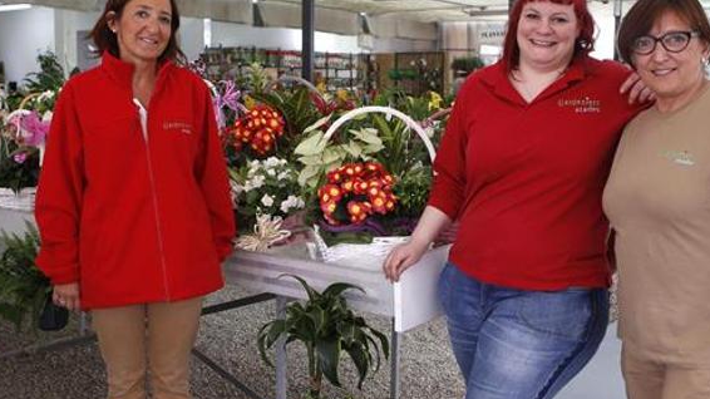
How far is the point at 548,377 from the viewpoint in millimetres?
1689

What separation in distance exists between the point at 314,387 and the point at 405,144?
791 millimetres

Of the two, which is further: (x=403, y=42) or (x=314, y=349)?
(x=403, y=42)

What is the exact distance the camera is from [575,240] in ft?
5.31

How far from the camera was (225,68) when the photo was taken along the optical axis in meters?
5.72

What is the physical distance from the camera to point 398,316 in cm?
197

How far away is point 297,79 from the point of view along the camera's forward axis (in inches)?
124

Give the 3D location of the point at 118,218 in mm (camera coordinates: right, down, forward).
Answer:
(-578, 47, 1959)

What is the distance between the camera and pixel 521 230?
162cm

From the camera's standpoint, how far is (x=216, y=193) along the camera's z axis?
2.15 metres

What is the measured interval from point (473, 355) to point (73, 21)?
1506cm

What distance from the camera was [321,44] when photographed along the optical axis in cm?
1994

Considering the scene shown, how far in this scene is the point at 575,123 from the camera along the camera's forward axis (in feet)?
5.28

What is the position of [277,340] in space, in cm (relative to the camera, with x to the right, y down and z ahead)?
(-23, 41, 238)

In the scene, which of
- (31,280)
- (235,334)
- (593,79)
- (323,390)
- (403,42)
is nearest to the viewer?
(593,79)

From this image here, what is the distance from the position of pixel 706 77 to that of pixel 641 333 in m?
0.52

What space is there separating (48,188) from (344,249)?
75 cm

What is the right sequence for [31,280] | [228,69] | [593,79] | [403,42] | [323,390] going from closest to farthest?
1. [593,79]
2. [31,280]
3. [323,390]
4. [228,69]
5. [403,42]

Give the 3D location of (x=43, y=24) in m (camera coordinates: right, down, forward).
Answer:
(-7.52, -4.22, 19.11)

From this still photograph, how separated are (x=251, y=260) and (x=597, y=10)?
709 inches

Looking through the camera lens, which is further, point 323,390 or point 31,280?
point 323,390

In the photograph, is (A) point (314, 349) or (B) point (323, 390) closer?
(A) point (314, 349)

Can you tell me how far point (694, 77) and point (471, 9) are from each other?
16.0 metres
